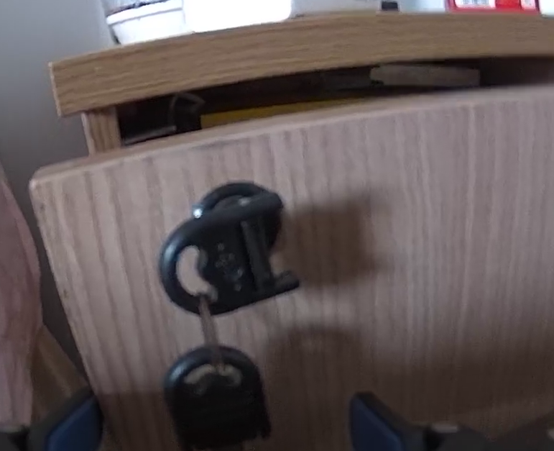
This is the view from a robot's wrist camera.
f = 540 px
Say which is nearer to the lens: point column 494, row 239 or point column 217, row 208.
[A] point column 494, row 239
[B] point column 217, row 208
Answer: B
Note to self: check how much farther point column 243, row 21 is from the camera than point column 90, row 252.
[A] 6.6cm
[B] 37.1cm
[C] 20.9cm
[D] 11.7cm
Answer: C
Determine whether point column 417, row 303 is located at a distance greater than 30cm from the camera.
[A] Yes
[B] No
Answer: B
I'm wondering how far point column 204, row 53 is from point column 540, row 294.
[A] 17.0cm
[B] 37.1cm
Answer: A
How far into the scene is point column 204, row 53, counting from the camera?
[A] 15.8cm
[B] 22.9cm
Answer: B
